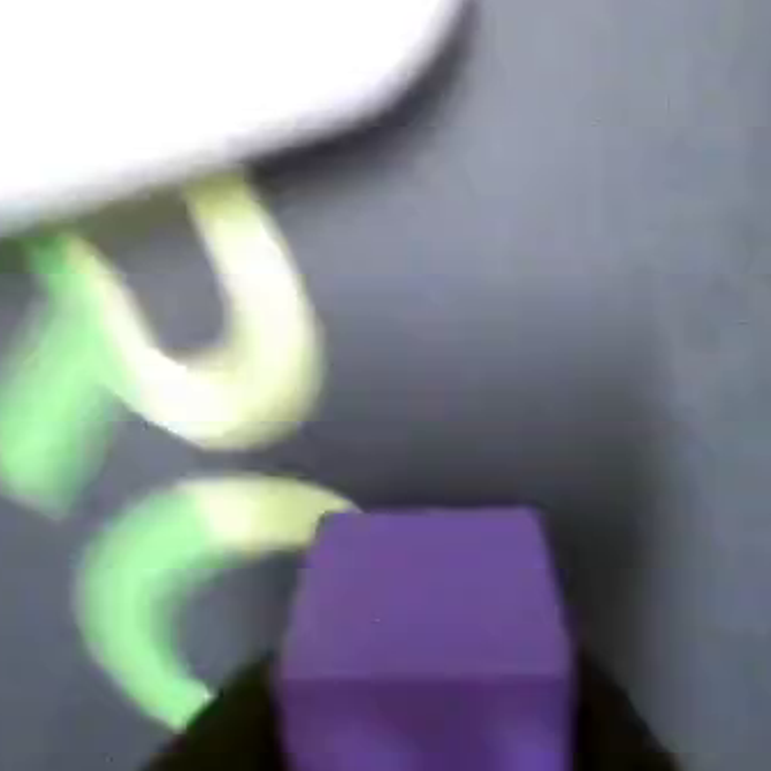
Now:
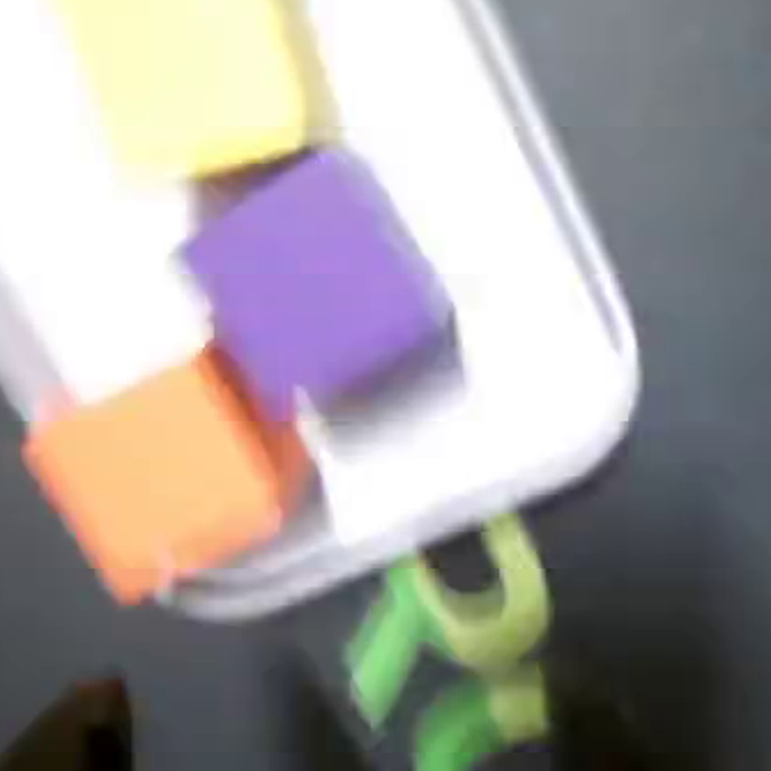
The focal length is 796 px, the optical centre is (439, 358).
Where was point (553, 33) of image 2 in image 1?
out of view
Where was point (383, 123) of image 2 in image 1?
out of view
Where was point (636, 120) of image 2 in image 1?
out of view
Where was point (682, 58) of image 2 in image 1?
out of view
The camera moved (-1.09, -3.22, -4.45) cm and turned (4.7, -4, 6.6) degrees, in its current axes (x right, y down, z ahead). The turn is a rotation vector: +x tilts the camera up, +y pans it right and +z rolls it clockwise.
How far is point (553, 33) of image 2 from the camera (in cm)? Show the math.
In image 1: out of view, so can't triangulate
Estimated depth ≈ 14.2 cm
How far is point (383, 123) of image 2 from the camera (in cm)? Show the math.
In image 1: out of view, so can't triangulate
Estimated depth ≈ 15.2 cm
